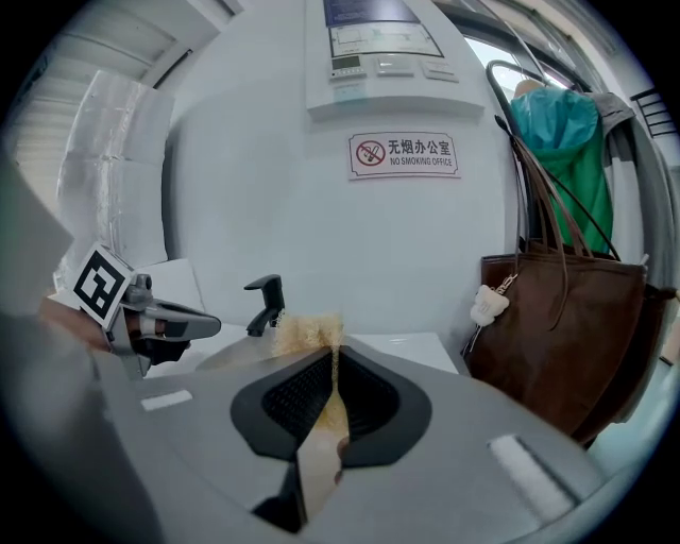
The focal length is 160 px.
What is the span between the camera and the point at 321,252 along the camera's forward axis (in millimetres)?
373

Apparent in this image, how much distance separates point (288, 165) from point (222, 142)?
0.881ft

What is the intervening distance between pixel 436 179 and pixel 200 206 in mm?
665

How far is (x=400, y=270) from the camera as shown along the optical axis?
346 millimetres

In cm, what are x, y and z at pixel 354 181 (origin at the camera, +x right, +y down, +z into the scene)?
(3.6, -19.6, 32.8)

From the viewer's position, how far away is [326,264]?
1.231 ft

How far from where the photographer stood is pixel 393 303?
14.33 inches

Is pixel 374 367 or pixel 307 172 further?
pixel 307 172

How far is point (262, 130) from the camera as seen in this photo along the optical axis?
329mm

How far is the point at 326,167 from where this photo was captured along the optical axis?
331mm

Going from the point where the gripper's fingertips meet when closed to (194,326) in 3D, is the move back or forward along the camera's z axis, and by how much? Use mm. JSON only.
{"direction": "forward", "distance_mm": 43}

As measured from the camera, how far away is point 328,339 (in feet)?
0.373

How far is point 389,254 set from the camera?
34.4cm

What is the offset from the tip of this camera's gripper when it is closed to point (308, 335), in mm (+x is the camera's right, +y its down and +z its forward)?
(-16, -3, 11)

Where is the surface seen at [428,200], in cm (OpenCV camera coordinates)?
(19.5, -15.0, 30.5)

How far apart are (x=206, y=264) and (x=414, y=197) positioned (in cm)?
62.1

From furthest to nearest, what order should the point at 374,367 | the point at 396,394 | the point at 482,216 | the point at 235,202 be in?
the point at 235,202 > the point at 482,216 > the point at 374,367 > the point at 396,394

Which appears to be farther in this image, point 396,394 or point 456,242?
point 456,242

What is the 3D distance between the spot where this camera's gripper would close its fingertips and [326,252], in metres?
0.280

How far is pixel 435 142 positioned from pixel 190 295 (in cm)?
83.2

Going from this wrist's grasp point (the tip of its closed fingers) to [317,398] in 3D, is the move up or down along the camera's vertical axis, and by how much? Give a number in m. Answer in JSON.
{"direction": "down", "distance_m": 0.027}

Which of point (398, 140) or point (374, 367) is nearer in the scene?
point (374, 367)

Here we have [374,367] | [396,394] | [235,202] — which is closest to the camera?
[396,394]

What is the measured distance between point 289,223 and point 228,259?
8.83 inches

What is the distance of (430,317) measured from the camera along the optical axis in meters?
0.352

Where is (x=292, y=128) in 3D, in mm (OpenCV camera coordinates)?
(-114, -358, 320)

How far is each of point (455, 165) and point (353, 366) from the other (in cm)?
42.9
